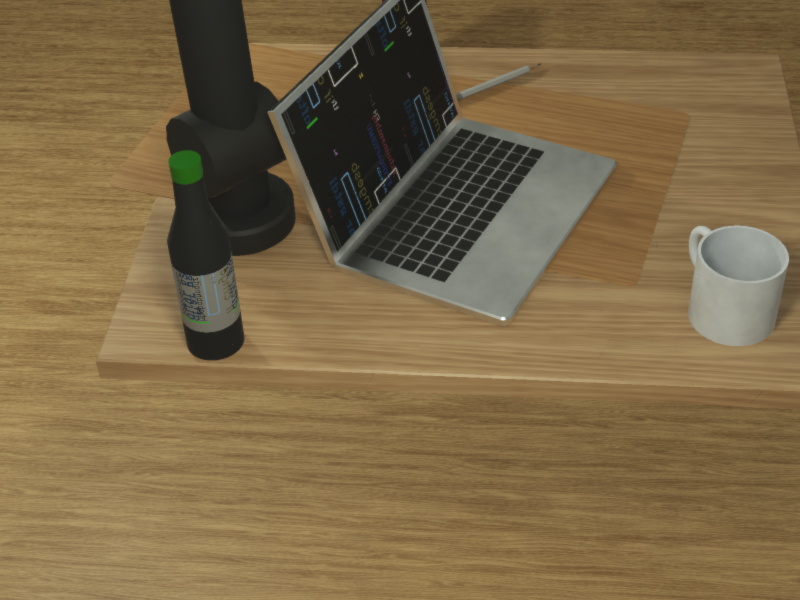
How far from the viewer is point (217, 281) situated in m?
1.295

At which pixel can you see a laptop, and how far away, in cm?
[427, 174], 156.1 cm

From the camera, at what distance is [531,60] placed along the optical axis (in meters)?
1.763

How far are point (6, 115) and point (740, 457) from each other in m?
1.864

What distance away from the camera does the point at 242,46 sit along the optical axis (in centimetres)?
135.5

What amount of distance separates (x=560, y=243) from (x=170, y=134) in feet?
1.446

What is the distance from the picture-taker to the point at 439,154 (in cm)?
158.9

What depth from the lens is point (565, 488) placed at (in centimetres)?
223.0

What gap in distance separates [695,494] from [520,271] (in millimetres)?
933

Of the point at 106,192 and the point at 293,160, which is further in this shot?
the point at 106,192

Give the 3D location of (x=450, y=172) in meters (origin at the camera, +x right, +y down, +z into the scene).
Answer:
(0.059, -0.150, 1.562)

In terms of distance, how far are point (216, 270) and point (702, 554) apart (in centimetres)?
115.0

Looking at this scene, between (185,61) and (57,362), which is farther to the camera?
(57,362)

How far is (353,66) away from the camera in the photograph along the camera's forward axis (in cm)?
145.7

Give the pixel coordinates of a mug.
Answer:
(733, 300)

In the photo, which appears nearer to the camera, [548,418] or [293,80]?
[293,80]

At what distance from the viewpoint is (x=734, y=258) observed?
138.5cm

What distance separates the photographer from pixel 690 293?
55.61 inches

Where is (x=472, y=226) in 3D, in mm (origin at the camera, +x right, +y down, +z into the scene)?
(81, -82, 1486)
